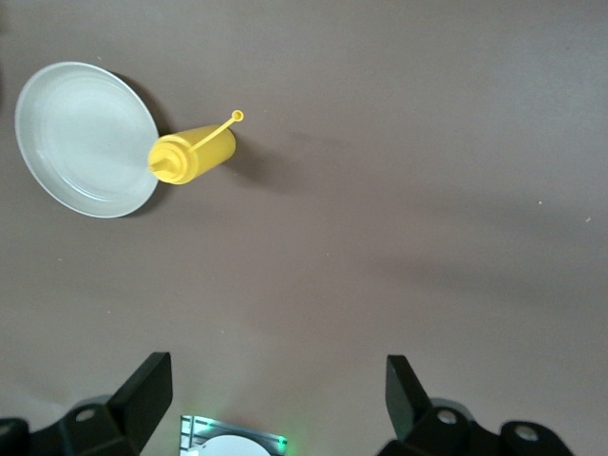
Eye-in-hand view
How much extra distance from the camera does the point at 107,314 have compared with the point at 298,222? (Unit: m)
0.097 metres
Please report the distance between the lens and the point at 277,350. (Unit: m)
0.581 metres
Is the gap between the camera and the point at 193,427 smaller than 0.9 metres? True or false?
true
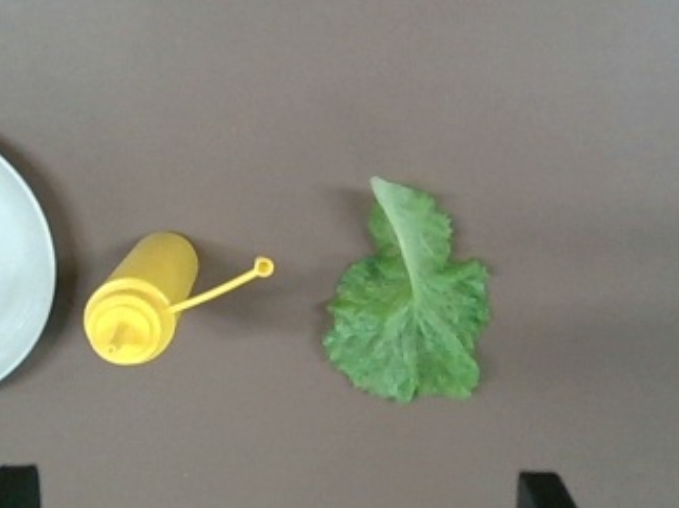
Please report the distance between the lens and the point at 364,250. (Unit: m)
0.571 metres
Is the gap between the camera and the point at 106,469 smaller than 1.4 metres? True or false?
true
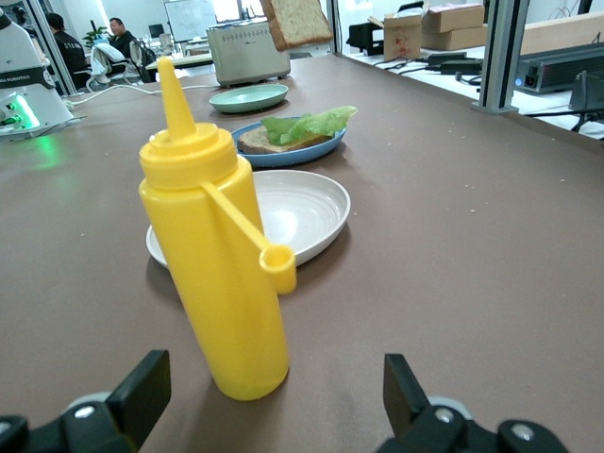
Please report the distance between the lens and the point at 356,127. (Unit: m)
0.639 metres
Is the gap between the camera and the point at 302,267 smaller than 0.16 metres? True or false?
false
